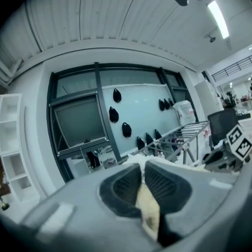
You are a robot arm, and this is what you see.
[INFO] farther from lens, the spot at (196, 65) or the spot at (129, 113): The spot at (196, 65)
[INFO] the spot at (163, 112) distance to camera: 4.9 ft
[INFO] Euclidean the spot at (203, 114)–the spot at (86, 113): 9.9 ft
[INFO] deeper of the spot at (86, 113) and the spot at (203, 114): The spot at (203, 114)
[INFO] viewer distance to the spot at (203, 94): 4.4 ft
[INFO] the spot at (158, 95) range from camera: 5.1 ft
